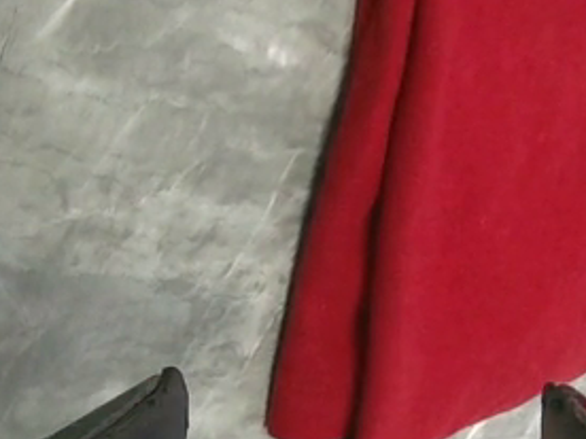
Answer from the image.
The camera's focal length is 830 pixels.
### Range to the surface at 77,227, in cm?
Close to 18.5 centimetres.

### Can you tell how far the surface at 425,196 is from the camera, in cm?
Roughly 22.8 centimetres from the viewpoint.

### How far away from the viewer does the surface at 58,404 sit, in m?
The surface at 58,404 sits about 0.195 metres away.

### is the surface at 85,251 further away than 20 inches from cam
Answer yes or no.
no

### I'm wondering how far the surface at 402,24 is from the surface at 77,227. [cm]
roughly 9.3 centimetres

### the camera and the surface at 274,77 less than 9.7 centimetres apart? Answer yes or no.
no

